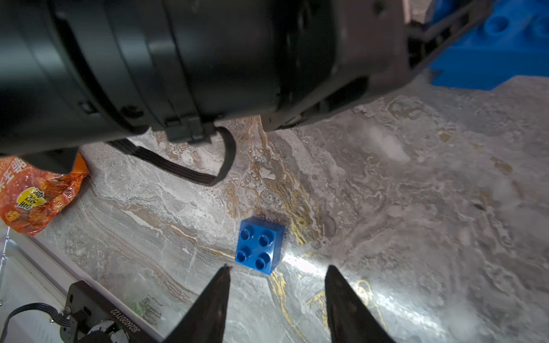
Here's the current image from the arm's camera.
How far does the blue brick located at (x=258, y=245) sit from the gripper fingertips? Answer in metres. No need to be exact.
0.05m
